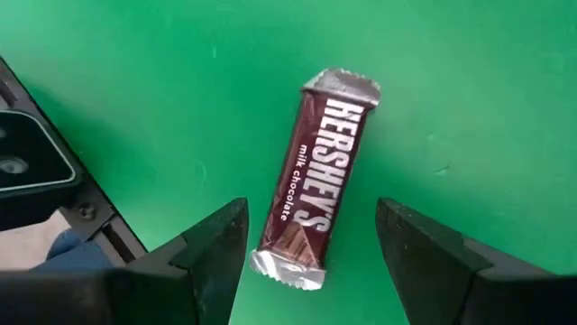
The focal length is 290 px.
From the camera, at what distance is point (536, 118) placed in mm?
108

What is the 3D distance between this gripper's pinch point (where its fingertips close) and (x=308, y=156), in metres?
0.022

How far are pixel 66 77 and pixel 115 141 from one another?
44 millimetres

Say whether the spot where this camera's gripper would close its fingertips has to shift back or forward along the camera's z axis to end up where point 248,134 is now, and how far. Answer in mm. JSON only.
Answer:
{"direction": "forward", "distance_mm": 22}

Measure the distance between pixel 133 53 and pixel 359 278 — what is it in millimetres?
147

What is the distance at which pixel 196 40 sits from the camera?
135 millimetres

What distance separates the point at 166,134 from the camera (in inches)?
5.47

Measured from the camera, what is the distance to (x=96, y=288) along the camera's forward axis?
1.33 inches

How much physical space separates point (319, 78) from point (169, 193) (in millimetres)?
87

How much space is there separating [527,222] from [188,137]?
0.470 feet

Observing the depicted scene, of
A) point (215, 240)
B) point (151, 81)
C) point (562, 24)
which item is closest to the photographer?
point (215, 240)

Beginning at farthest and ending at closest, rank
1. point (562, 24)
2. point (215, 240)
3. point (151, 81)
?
1. point (151, 81)
2. point (562, 24)
3. point (215, 240)

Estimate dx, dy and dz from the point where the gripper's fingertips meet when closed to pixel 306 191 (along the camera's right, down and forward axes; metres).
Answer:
(-0.003, -0.006, 0.008)

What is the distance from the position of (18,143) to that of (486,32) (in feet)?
0.640

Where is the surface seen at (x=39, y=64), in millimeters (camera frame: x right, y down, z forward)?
(-130, -51, 153)

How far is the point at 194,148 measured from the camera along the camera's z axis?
136 mm

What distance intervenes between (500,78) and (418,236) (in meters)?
0.075

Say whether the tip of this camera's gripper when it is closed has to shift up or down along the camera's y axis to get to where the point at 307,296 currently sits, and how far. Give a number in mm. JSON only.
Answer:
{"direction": "down", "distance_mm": 40}

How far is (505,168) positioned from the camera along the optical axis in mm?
111

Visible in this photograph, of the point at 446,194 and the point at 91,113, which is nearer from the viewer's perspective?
the point at 446,194

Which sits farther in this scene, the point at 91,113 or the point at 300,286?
the point at 91,113

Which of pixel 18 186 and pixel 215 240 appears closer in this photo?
pixel 215 240

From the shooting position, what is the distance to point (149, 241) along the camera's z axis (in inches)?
5.59

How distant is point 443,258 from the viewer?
0.070 meters

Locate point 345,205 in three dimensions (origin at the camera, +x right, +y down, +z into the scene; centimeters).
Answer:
(2.5, 1.8, 12.3)

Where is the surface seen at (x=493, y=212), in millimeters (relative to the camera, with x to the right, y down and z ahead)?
(79, 20, 112)

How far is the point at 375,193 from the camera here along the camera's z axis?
0.121 meters
